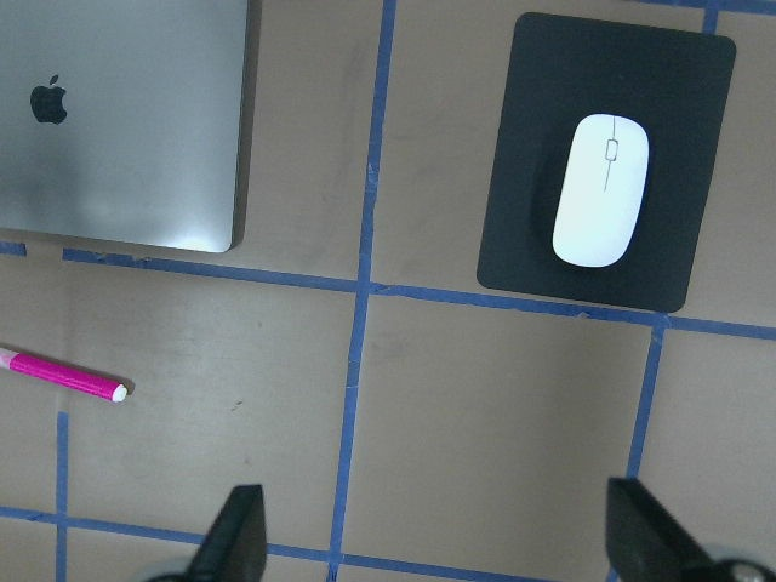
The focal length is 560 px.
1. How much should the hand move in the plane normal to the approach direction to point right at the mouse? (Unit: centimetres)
14.5 cm right / 11.1 cm up
